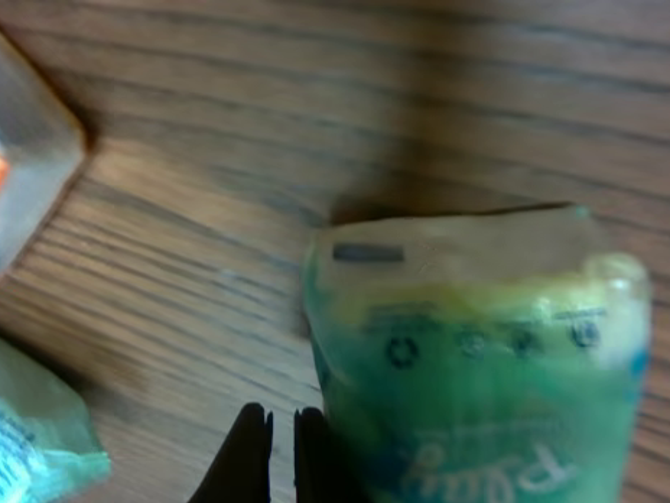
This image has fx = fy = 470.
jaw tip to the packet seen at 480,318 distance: 5 cm
